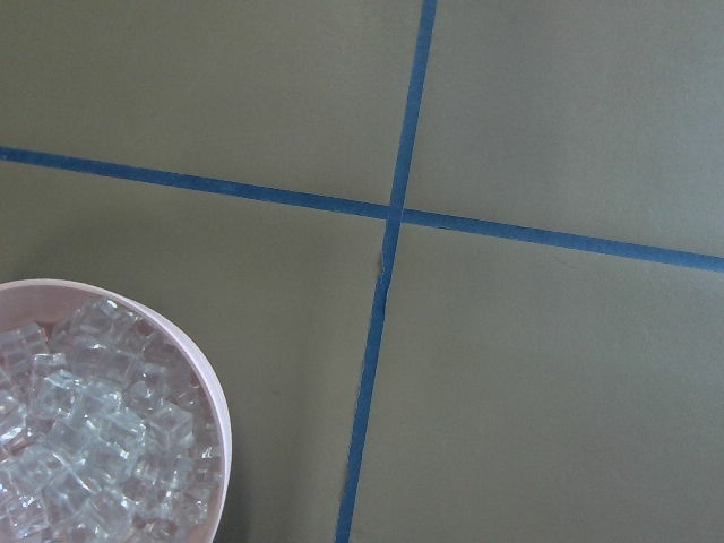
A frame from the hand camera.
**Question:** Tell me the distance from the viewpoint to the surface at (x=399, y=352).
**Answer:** 371 millimeters

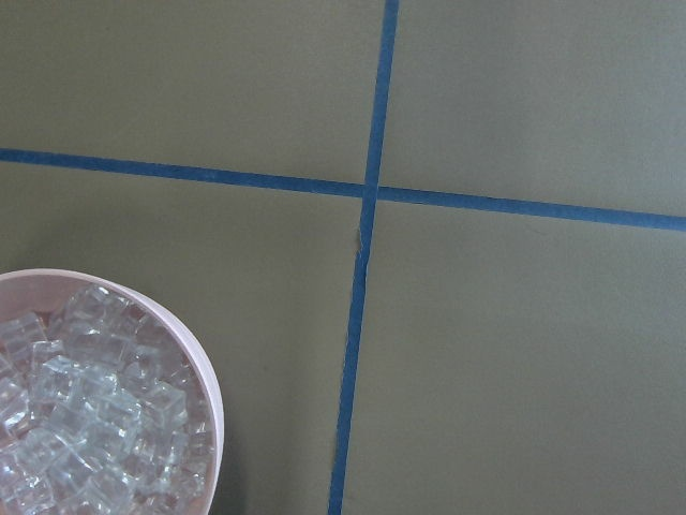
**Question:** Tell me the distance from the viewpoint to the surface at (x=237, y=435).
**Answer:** 371 millimeters

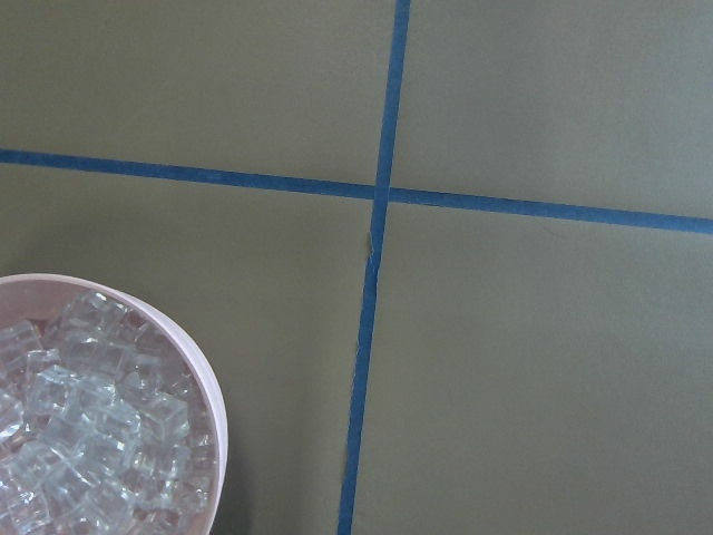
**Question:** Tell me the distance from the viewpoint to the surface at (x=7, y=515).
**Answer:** 307 millimeters

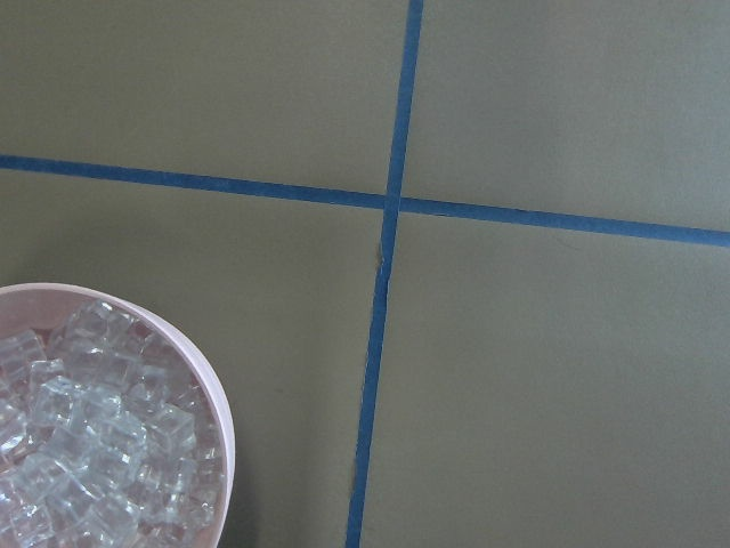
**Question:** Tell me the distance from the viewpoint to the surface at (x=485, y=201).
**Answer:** 366 millimeters

